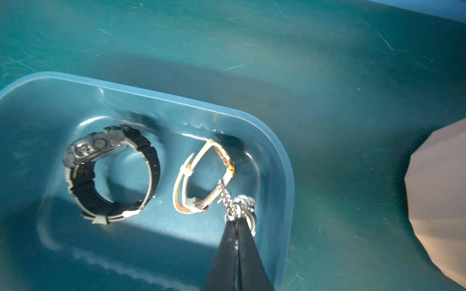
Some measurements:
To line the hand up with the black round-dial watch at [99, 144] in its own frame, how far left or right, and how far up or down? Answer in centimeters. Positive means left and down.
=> (11.0, -2.4)
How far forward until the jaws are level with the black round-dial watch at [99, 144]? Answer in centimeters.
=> 5.5
